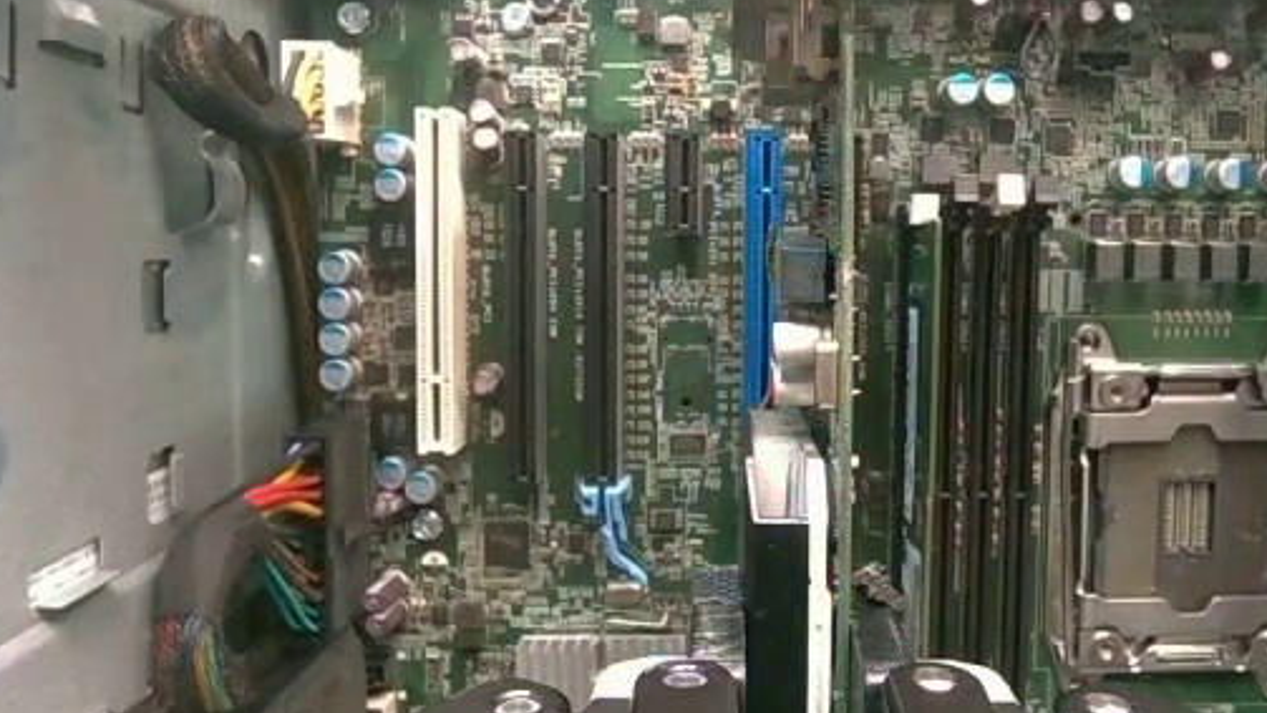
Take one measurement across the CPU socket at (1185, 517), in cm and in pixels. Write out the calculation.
Real span ≈ 8.3 cm
Opposite edges: (1184, 670), (1188, 362)
Span in the image = sqrt((1188 - 1184)^2 + (670 - 362)^2) = 308 px
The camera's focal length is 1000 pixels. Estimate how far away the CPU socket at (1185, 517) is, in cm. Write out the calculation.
Depth = focal length * real span / span in the image = 1000 * 8.3 / 308 = 26.9 cm
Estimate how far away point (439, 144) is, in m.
0.24
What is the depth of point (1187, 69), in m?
0.26
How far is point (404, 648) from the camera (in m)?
0.26
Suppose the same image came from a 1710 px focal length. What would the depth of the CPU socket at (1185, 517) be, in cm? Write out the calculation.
Depth = focal length * real span / span in the image = 1710 * 8.3 / 308 = 46.1 cm
